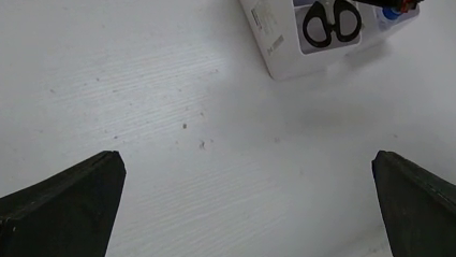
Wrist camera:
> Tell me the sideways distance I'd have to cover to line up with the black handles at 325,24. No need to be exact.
Close to 0.07 meters right.
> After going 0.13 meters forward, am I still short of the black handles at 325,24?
yes
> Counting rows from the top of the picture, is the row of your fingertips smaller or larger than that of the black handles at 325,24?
The row number is larger for the fingertips.
